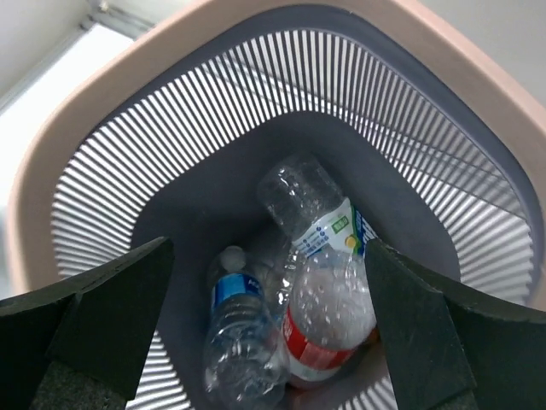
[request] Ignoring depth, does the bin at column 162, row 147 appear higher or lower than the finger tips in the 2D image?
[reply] The bin at column 162, row 147 is higher in the 2D image.
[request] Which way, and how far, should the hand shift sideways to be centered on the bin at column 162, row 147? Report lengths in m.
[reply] Around 0.089 m to the left.
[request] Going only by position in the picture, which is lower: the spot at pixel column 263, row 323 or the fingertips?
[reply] The spot at pixel column 263, row 323 is lower in the picture.
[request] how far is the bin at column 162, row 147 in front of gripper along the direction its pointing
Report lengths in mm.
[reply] Looks like 122 mm.
